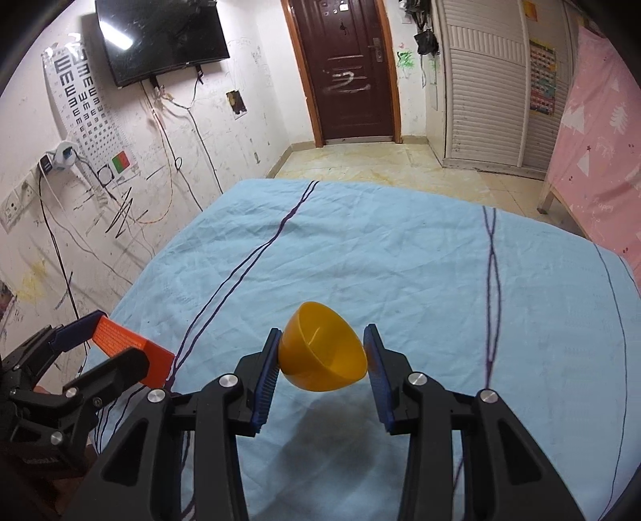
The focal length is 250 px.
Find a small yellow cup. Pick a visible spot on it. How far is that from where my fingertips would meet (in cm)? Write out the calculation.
Where the fingertips would meet: at (324, 340), depth: about 12.9 cm
Small yellow cup: at (315, 332), depth: about 10.4 cm
Ahead = object depth - fingertip depth = 10.4 - 12.9 = -2.5 cm
Right of the fingertips: about -0.4 cm
Down from the fingertips: about -1.1 cm
Distance = sqrt(ahead^2 + right^2 + down^2) = sqrt((-2.5)^2 + (-0.4)^2 + (-1.1)^2) = 2.8 cm
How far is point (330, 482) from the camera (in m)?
0.094
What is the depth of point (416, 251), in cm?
19.1
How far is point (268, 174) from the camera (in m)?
1.962
